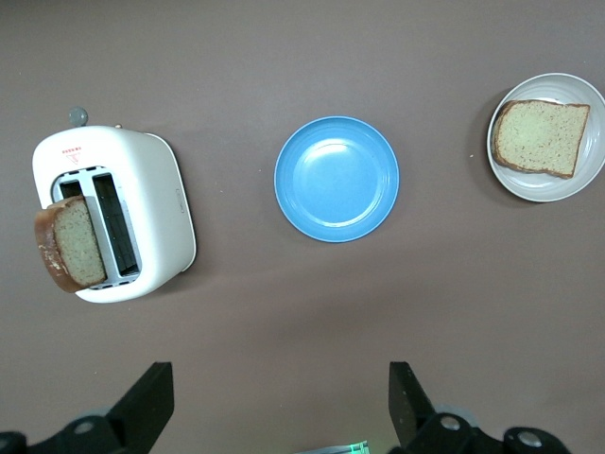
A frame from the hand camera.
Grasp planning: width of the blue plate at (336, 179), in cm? Just about 20.0 cm.
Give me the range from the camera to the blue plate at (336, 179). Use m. The depth is 0.601 m.
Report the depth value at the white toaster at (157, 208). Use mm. The camera is 479 mm from the white toaster at (157, 208).
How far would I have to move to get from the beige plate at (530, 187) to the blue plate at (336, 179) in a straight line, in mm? 321 mm
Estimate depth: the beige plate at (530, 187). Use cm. It's roughly 59.9 cm from the lens.
